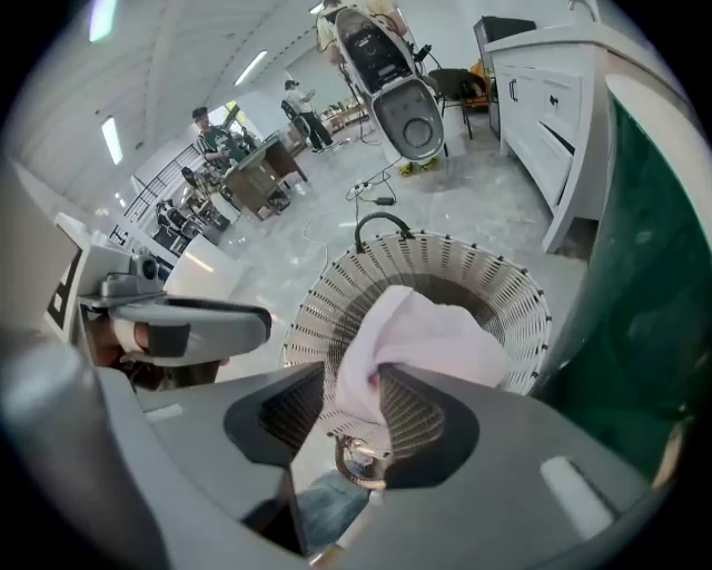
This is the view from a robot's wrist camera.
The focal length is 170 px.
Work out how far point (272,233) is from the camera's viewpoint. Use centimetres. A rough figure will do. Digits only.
172
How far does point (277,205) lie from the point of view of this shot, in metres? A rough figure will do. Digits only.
1.96
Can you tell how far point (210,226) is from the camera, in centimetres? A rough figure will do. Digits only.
343
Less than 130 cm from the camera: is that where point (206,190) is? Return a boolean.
False
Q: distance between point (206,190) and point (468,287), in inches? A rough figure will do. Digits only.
177
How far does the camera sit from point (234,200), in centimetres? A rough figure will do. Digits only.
330
